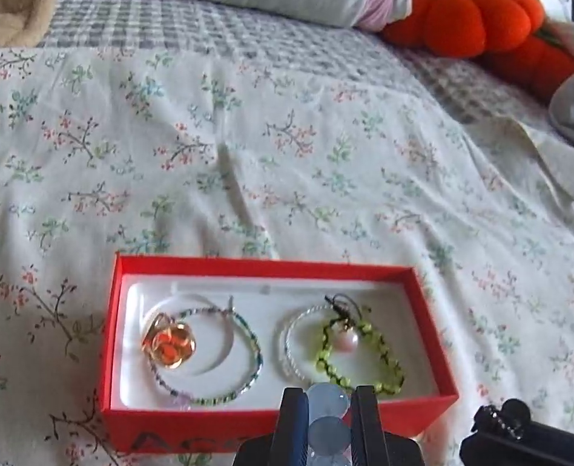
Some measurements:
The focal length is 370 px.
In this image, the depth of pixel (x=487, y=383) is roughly 290 mm.
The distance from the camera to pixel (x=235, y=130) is 447 mm.
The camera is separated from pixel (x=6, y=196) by 310 mm.
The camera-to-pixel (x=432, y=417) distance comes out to 225 mm.
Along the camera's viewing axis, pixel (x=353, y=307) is 262 mm out.
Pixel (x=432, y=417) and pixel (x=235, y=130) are 333 mm apart.
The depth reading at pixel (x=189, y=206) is 352 mm.
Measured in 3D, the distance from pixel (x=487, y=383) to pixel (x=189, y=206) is 268 mm.
